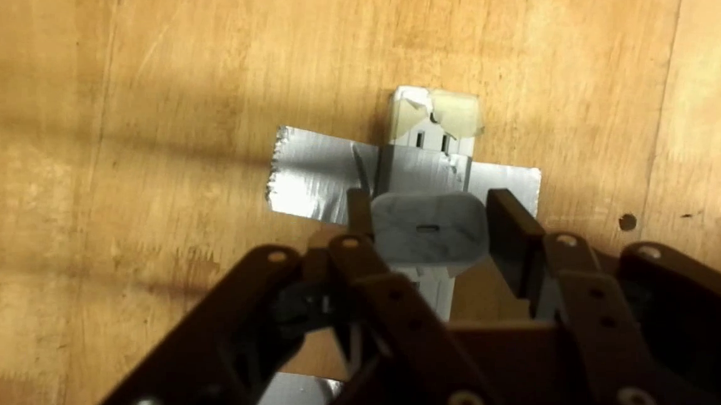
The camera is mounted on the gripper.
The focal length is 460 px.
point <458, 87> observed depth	0.262 m.
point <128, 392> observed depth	0.076 m.
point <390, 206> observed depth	0.168 m.
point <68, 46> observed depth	0.250 m.
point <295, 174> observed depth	0.259 m.
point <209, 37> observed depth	0.254 m.
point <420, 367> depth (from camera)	0.073 m.
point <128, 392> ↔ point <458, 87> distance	0.230 m.
